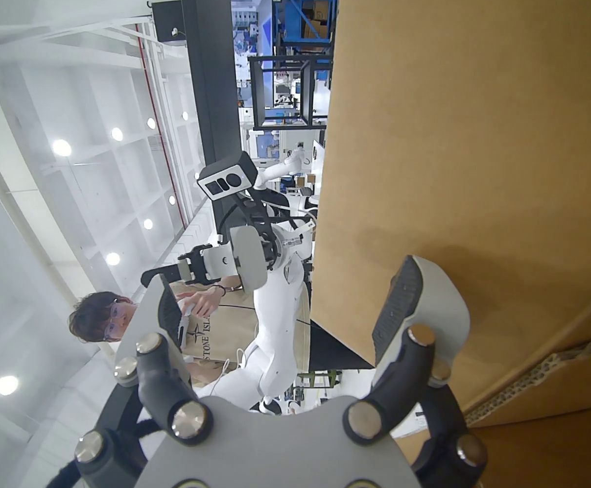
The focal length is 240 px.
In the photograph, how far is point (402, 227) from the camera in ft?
0.345

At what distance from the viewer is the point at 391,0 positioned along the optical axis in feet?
0.265

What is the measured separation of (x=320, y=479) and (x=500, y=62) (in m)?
0.118

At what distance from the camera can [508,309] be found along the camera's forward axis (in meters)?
0.095

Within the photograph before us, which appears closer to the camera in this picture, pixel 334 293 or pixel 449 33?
pixel 449 33

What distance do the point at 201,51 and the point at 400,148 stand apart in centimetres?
52.2

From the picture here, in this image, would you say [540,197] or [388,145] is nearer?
[540,197]

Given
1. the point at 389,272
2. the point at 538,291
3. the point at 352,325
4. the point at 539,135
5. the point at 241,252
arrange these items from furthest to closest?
the point at 241,252 > the point at 352,325 > the point at 389,272 > the point at 538,291 > the point at 539,135

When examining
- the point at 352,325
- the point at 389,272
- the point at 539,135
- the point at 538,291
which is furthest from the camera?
the point at 352,325

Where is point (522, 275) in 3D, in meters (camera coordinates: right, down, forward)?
(0.086, 0.012, 0.087)

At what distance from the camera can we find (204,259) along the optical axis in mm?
277

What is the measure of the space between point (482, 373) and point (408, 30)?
0.155 m

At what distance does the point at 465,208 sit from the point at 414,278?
0.032 meters

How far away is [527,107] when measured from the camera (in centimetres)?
6.5

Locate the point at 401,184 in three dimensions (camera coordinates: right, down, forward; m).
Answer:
(0.044, -0.024, 0.098)

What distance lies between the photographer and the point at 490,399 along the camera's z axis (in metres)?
0.117

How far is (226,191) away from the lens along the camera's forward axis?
0.284m

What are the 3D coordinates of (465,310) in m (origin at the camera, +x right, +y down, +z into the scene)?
(0.056, 0.022, 0.077)

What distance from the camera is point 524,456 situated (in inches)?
4.90

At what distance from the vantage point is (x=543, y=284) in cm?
8.4

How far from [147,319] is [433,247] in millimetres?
118

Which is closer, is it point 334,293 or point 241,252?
point 334,293

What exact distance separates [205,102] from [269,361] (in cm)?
55.0
